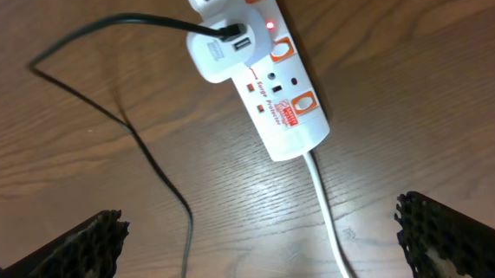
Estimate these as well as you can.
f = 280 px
Tell me how the hand must move, in its own frame, to be at the plug near (x=221, y=55).
=> left: 2.3 cm, up: 2.4 cm, forward: 15.9 cm
